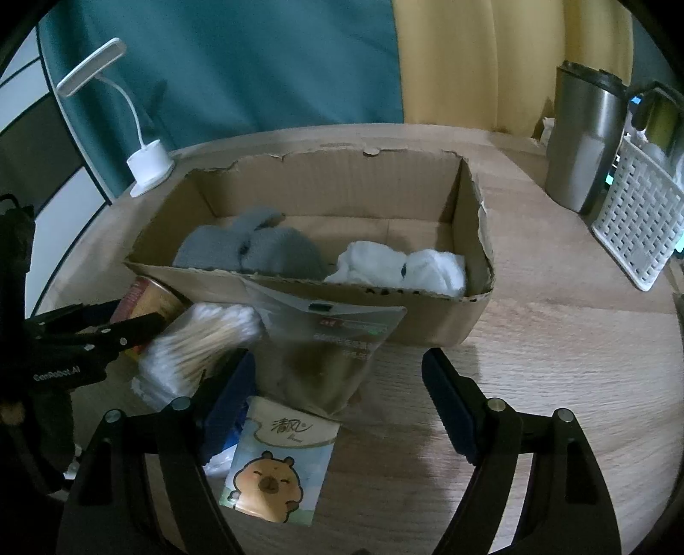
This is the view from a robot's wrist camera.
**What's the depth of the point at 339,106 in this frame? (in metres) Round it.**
0.39 metres.

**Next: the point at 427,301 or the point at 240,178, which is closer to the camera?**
The point at 427,301.

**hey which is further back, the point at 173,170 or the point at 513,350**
The point at 173,170.

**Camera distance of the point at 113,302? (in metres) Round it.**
0.17 metres.

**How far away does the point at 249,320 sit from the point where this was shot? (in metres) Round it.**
0.15 metres.

